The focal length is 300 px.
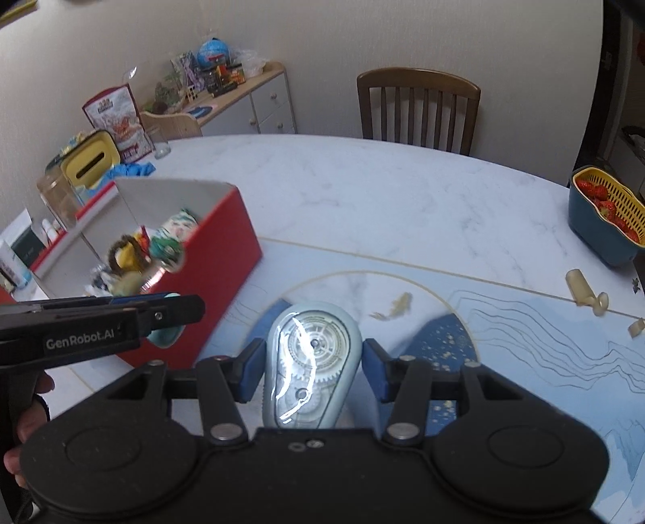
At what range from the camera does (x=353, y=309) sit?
1.034 ft

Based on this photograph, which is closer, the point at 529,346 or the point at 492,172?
the point at 529,346

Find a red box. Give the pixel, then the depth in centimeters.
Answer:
(217,257), 29.8 centimeters

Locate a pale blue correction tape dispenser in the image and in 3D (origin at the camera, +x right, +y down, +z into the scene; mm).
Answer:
[311,359], at (-2, 38, 134)

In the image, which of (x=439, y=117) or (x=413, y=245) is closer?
(x=413, y=245)

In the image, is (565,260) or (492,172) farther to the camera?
(492,172)

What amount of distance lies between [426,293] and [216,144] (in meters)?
0.582

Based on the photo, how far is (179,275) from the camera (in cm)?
25.2

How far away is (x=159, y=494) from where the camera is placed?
3.5 centimetres

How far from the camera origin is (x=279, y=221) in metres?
0.419

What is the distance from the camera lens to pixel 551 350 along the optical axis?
0.243 m

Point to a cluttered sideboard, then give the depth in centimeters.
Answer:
(242, 97), 83.2 centimeters

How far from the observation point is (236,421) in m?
0.060

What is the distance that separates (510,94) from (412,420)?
48.32 inches

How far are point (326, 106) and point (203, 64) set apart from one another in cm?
54.8

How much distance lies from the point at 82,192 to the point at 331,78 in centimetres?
98.7

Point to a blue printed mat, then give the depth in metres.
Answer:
(544,343), 0.250 metres

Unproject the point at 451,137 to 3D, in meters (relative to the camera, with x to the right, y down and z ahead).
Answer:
(0.516, -0.526, 0.974)

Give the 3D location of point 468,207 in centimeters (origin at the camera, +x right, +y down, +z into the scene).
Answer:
(22.4, -10.1, 39.4)

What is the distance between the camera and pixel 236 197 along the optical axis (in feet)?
0.988

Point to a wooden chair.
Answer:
(418, 78)

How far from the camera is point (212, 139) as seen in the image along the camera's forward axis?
0.663m
